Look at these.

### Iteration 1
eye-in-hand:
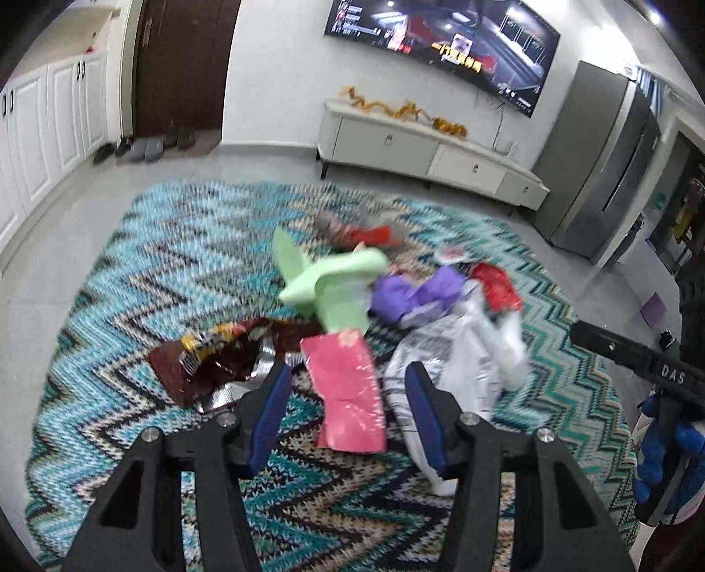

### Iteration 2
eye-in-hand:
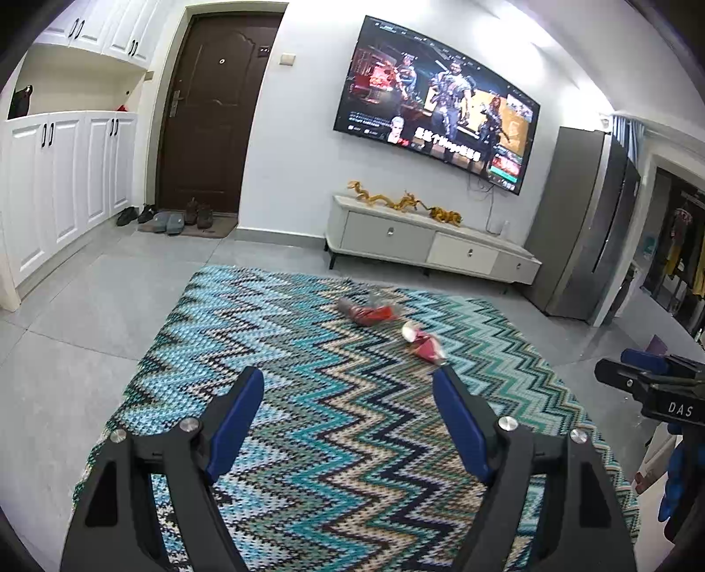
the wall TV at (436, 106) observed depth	135 centimeters
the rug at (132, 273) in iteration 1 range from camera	16 centimeters
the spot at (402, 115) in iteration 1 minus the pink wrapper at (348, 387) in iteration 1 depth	114 centimeters
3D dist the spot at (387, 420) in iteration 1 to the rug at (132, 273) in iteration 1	21 centimeters
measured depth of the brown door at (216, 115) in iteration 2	161 centimeters
